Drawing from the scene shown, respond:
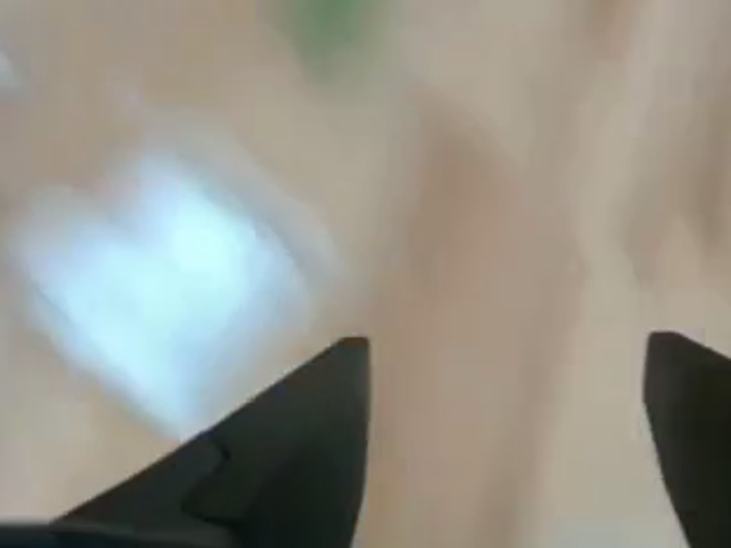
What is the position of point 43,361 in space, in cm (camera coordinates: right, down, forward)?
(-11.8, 3.2, 29.6)

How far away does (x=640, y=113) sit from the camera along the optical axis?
403 millimetres

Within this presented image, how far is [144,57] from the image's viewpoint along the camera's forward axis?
333mm

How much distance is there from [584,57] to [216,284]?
0.237 meters

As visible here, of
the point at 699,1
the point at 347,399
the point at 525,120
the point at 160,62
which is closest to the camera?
the point at 347,399

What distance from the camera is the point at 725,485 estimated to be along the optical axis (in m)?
0.080

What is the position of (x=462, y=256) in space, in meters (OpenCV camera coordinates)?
(0.046, -0.008, 0.354)

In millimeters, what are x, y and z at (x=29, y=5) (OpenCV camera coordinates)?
(-139, -112, 325)

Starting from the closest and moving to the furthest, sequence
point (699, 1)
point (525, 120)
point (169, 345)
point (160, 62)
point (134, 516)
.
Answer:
point (134, 516)
point (169, 345)
point (160, 62)
point (525, 120)
point (699, 1)

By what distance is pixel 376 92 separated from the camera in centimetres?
36.1

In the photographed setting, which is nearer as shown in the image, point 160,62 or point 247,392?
point 247,392

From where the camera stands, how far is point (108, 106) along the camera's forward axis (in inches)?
12.78

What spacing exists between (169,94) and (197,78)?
0.015m

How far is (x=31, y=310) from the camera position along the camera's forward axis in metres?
0.299

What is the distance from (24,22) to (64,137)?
5.3 centimetres

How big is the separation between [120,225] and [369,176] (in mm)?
108

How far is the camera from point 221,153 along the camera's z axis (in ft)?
1.089

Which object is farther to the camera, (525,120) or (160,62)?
(525,120)

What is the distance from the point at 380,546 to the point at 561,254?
16.0cm

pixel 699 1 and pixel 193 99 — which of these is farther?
pixel 699 1

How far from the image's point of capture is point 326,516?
83mm

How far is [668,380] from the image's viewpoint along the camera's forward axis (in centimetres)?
9.4

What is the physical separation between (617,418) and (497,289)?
8.5 centimetres
